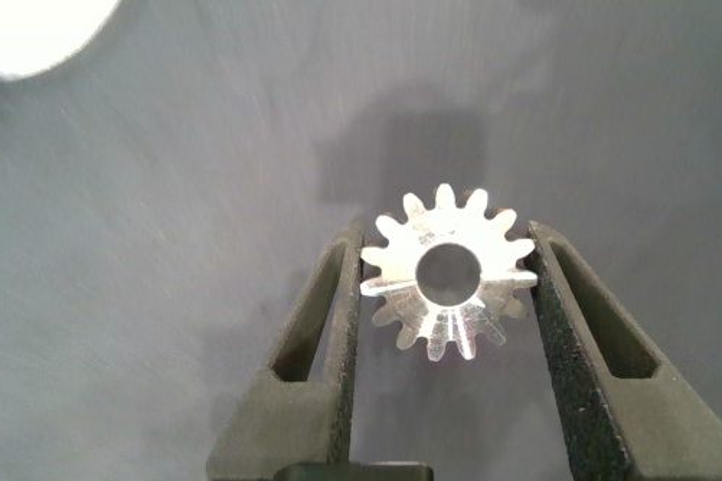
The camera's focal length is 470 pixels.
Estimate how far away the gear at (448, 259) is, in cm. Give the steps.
Actual span ≈ 3.5 cm
Edge pixels: (448, 186), (448, 342)
Apparent span = 342 - 186 = 156 px
Depth = focal length · actual span / apparent span = 470 · 3.5 / 156 = 10.5 cm
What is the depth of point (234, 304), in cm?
18.7
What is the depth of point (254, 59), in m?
0.164
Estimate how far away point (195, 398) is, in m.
0.198
